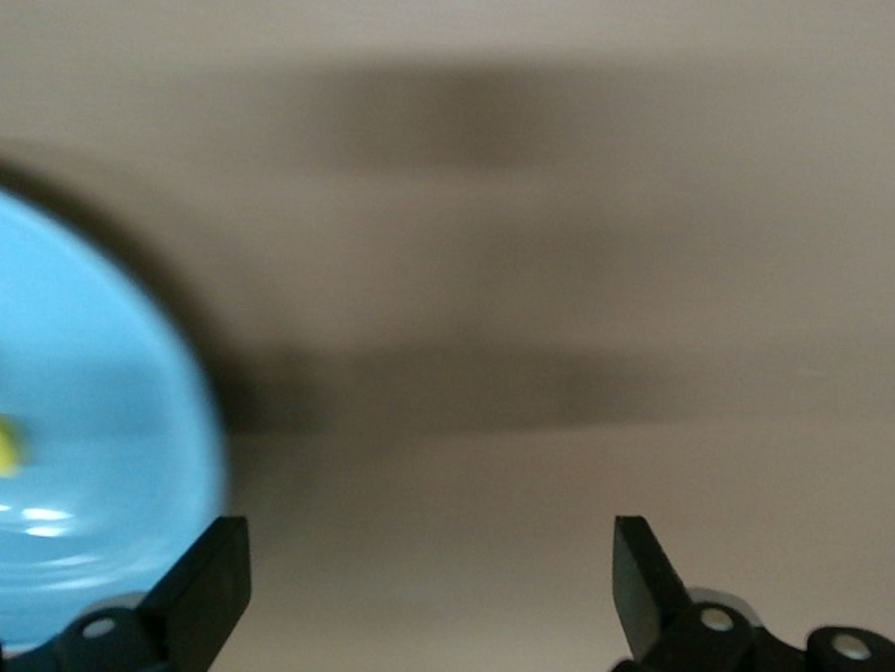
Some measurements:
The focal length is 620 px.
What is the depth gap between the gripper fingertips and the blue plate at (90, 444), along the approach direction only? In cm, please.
6.0 cm.
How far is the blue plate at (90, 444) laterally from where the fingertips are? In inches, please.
Left 5.1 in.
